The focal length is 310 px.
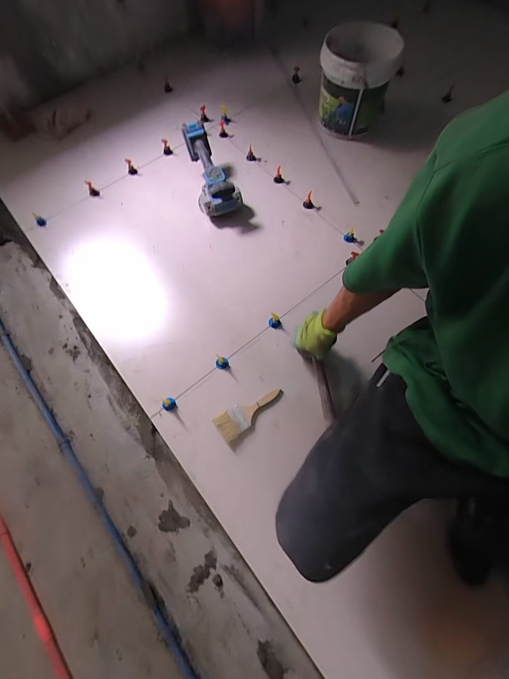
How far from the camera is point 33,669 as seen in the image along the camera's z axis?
0.646m

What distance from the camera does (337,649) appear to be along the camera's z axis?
0.585 meters

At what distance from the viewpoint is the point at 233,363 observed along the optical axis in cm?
82.8

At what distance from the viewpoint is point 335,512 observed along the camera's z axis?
438 mm

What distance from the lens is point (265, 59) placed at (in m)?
1.473

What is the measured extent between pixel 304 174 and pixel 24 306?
0.974 meters

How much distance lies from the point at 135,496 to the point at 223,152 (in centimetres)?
108.5

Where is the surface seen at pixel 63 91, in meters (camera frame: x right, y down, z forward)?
(-0.736, -0.956, 1.200)

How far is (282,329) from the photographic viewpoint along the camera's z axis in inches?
33.88

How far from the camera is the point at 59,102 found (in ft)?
4.028

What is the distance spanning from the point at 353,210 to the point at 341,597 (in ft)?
3.265

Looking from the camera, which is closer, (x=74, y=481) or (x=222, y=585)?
(x=222, y=585)

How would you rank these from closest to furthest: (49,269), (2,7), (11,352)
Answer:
(11,352) < (49,269) < (2,7)

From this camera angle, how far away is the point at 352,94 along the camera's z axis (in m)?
0.923

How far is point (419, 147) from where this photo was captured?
3.439 feet

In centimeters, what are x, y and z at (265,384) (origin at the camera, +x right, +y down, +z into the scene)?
(2.9, 11.5, 80.4)

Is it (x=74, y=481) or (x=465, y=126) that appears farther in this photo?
(x=74, y=481)

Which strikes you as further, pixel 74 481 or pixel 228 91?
pixel 228 91

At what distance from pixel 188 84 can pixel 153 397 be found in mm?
1335

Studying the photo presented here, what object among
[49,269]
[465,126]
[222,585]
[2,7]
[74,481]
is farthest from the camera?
[2,7]

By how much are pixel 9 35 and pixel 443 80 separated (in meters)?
1.431

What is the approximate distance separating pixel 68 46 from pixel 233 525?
1590 millimetres

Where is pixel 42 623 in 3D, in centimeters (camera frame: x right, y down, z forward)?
(-44.4, 59.4, 65.2)
